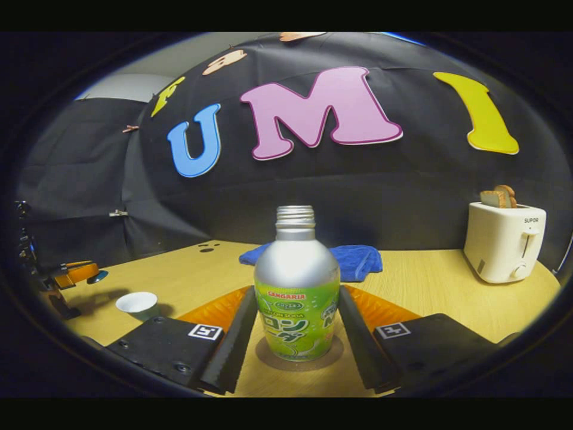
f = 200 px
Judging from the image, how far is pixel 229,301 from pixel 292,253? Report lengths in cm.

6.4 cm

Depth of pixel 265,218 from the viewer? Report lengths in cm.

57.6 cm

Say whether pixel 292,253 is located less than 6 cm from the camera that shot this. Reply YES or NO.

NO

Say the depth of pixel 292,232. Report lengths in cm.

13.2 cm

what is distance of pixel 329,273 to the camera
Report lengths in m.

0.124 m

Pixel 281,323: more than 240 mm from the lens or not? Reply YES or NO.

NO

